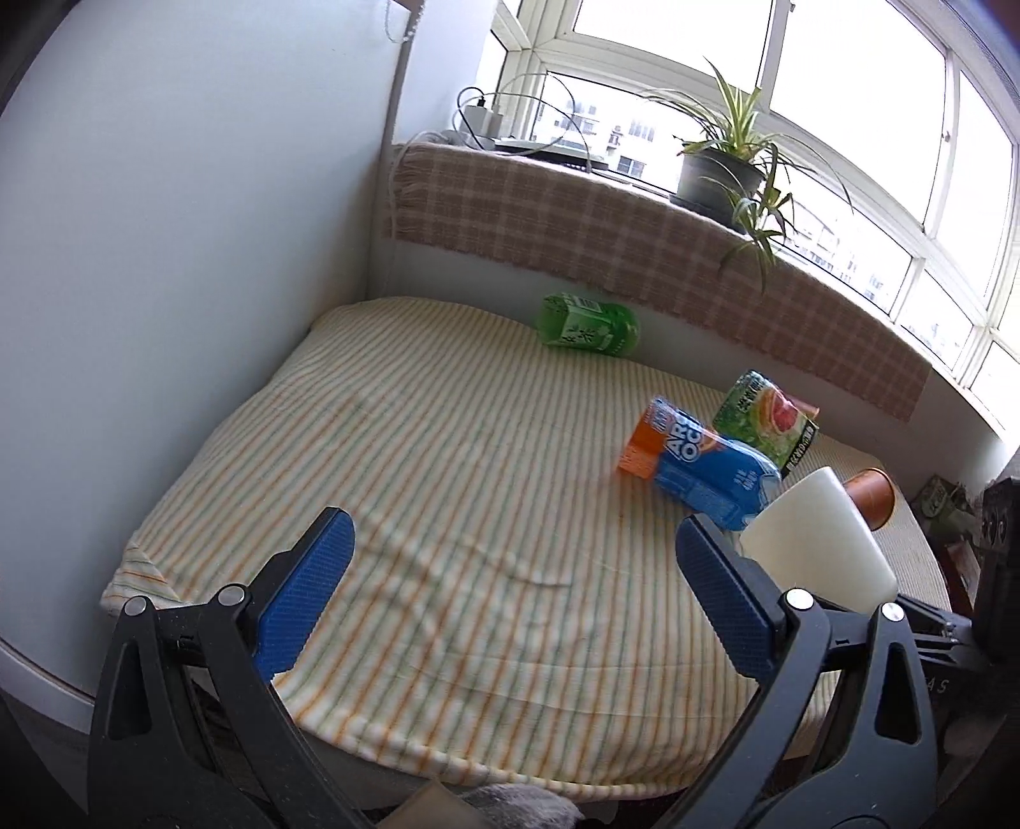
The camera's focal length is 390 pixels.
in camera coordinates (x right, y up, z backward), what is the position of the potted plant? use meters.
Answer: (0.319, 0.351, -0.435)
